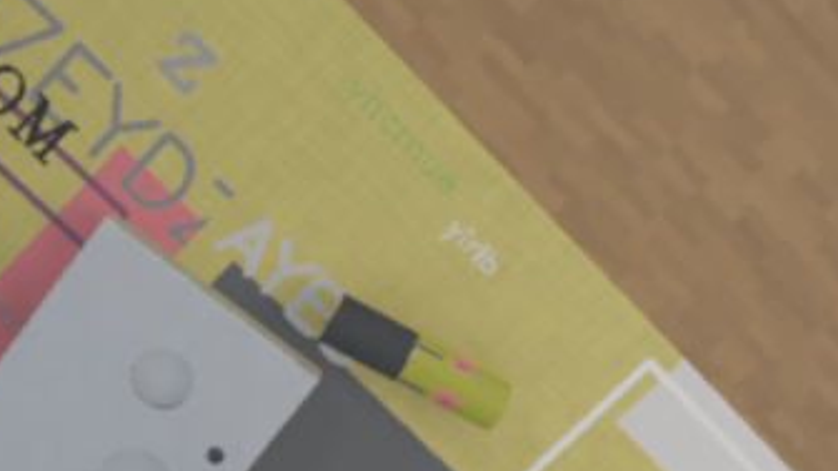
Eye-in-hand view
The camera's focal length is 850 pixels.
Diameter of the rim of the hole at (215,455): 0.006 meters
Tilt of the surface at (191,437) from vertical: 90°
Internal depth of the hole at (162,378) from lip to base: 0.004 meters
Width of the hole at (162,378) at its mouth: 0.021 meters
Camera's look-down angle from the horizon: 85°
